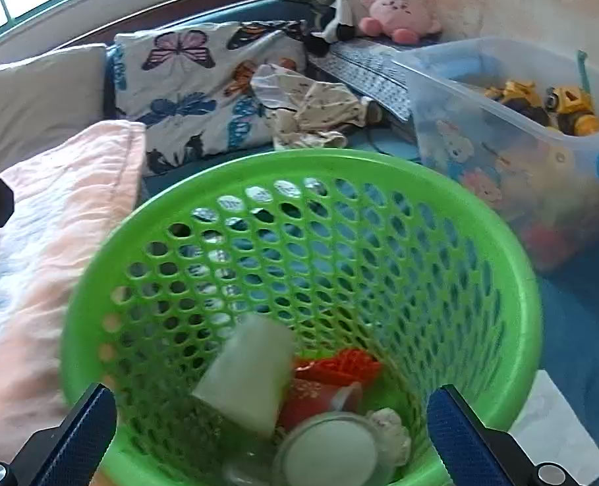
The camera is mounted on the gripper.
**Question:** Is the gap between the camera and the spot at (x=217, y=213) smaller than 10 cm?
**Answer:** no

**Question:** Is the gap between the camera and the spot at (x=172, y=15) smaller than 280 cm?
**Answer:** yes

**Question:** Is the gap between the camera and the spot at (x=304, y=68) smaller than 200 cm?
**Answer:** yes

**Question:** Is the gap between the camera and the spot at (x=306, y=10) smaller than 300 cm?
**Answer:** yes

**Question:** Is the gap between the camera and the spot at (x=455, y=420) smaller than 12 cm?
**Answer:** yes

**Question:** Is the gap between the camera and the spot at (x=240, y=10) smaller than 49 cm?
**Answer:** no

